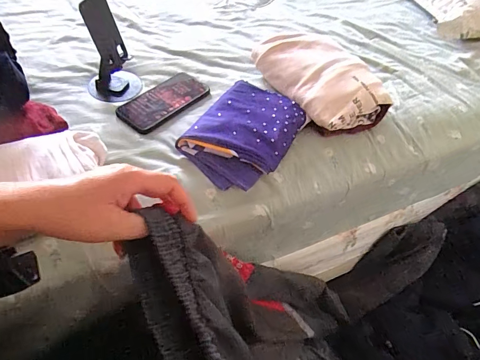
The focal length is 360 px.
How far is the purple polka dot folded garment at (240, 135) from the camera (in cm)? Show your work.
Edges: (208, 179), (289, 98)
Actual size across the view ≈ 18.9 cm
Size in pixels = sqrt((289 - 208)^2 + (179 - 98)^2) = 115 px
Depth = focal length * actual size / size in pixels = 360 * 18.9 / 115 = 59.2 cm
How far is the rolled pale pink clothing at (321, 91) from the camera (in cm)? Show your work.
Edges: (277, 34), (372, 127)
Actual size across the view ≈ 24.5 cm
Size in pixels = sqrt((372 - 277)^2 + (127 - 34)^2) = 133 px
Depth = focal length * actual size / size in pixels = 360 * 24.5 / 133 = 66.3 cm
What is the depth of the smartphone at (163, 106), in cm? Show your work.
Edges: (126, 123), (201, 81)
Actual size across the view ≈ 15.3 cm
Size in pixels = sqrt((201 - 126)^2 + (123 - 81)^2) = 86 px
Depth = focal length * actual size / size in pixels = 360 * 15.3 / 86 = 64.0 cm
